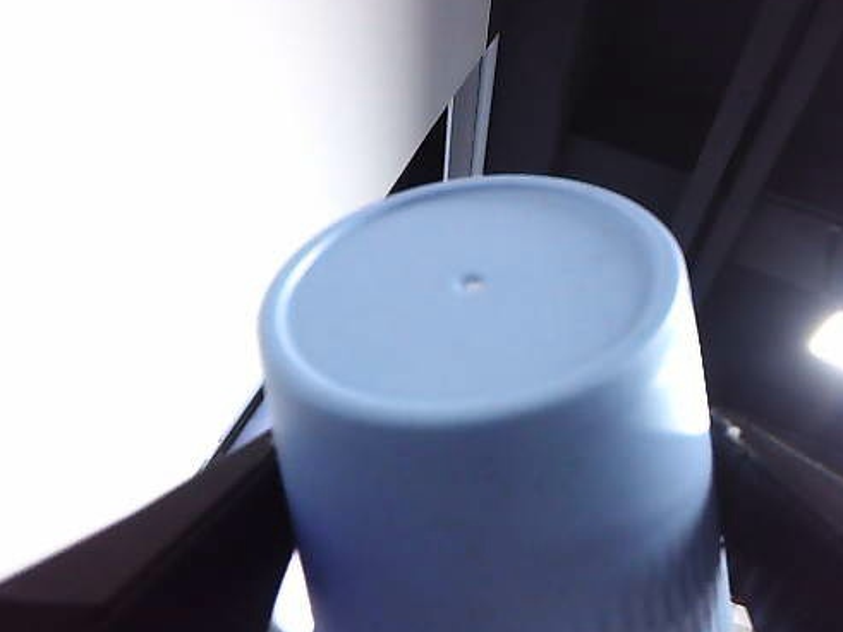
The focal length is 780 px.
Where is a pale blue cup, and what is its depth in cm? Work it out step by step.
Location: (476, 313)
Edges: (279, 468), (708, 422)
Apparent span = sqrt((708 - 279)**2 + (468 - 422)**2) = 431 px
Physical span ~ 5.6 cm
Depth = focal length * physical span / apparent span = 780 * 5.6 / 431 = 10.1 cm
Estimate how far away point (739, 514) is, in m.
0.11
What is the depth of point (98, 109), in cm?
81.0
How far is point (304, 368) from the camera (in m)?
0.09
